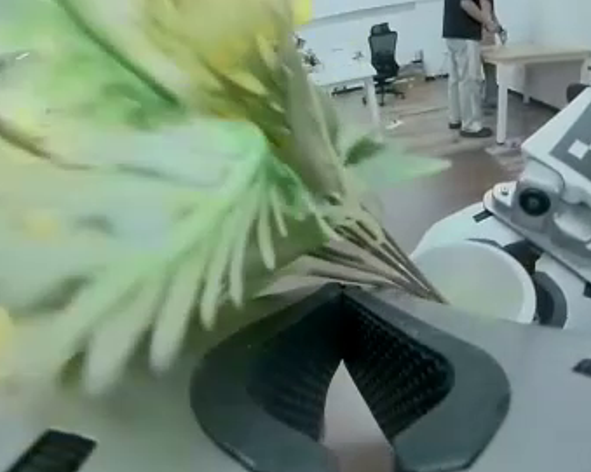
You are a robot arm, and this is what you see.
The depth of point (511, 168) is 1.65m.
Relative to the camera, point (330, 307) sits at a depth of 0.11m.
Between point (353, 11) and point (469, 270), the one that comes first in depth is point (469, 270).
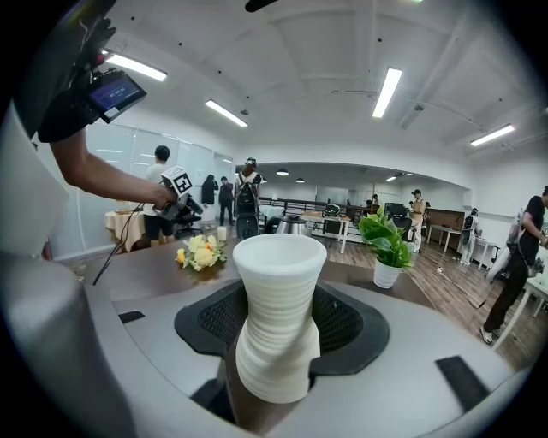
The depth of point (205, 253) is 0.43m.
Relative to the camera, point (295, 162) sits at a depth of 3.60m.
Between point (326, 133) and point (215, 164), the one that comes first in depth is point (326, 133).
